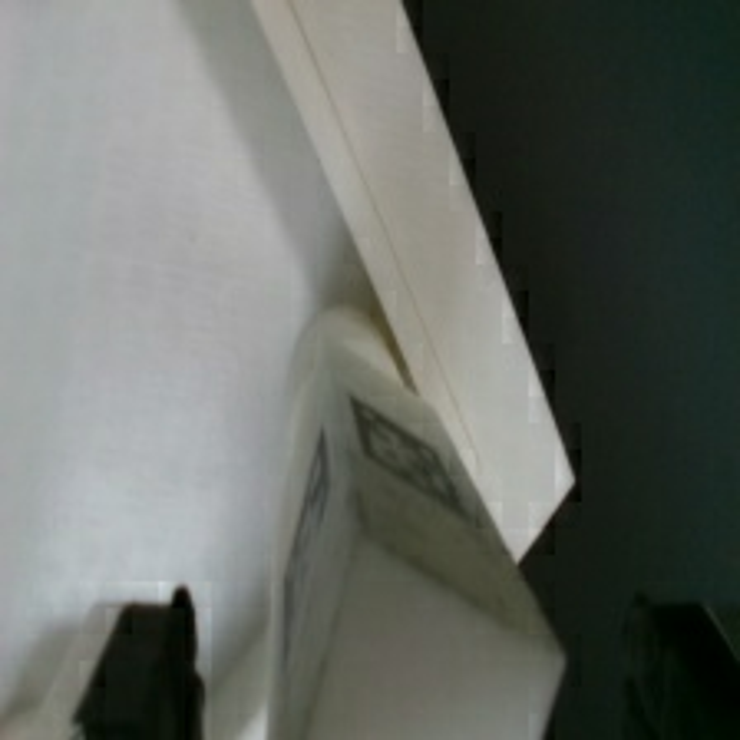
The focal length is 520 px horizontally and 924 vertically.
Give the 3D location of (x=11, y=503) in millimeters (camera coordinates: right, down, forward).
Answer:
(-103, 22, 148)

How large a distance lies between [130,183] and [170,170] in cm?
1.1

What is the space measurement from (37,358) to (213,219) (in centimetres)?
5.2

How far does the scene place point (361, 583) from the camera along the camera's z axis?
6.8cm

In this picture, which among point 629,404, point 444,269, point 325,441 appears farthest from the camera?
point 629,404

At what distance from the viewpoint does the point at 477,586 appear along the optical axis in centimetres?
7.7

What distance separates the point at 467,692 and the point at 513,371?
0.237 feet

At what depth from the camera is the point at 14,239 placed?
138mm

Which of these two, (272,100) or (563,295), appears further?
(563,295)

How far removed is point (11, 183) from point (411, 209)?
104mm

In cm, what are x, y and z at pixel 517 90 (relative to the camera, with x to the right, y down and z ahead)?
(4.2, -4.6, 15.5)

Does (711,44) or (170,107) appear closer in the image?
(170,107)

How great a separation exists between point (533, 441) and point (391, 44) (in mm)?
69

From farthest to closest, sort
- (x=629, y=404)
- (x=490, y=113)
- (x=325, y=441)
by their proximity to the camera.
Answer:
(x=629, y=404) → (x=490, y=113) → (x=325, y=441)

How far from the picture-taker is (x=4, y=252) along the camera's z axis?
139 millimetres

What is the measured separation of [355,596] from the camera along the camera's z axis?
0.068 metres

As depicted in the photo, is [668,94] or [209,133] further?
[668,94]

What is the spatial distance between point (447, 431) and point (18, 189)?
118 millimetres

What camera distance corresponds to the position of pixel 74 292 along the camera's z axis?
0.468 ft

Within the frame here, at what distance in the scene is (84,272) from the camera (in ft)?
0.467

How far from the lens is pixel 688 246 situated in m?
0.172

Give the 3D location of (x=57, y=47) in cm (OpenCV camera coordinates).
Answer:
(-8.1, -4.5, 13.3)

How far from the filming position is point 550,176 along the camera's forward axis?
161 millimetres
